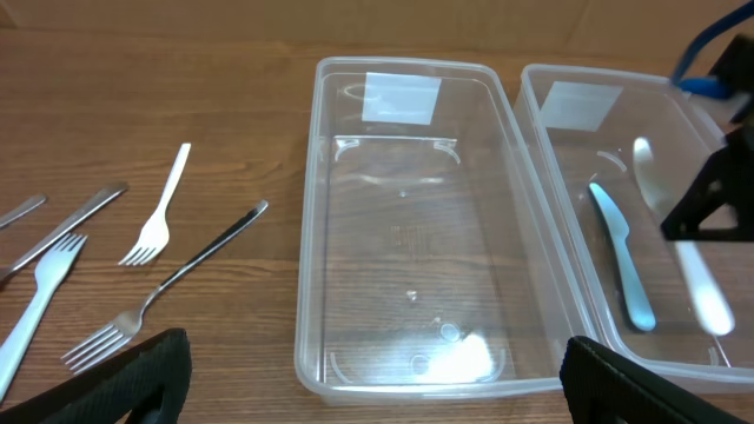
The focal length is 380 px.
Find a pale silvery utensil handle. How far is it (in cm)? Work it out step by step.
Pixel: (634, 295)
Edge pixels: (612, 241), (647, 330)
Span in the image = sqrt((647 - 612)^2 + (330 - 241)^2) = 96 px
Physical span: about 9.1 cm
Depth = focal length * physical span / span in the image = 380 * 9.1 / 96 = 36.0 cm
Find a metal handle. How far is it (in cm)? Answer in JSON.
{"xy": [30, 205], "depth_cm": 36.5}
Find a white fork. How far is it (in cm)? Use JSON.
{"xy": [150, 245], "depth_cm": 35.0}
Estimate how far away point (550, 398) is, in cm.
30.2
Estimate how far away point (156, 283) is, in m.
0.331
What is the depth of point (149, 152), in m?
0.418
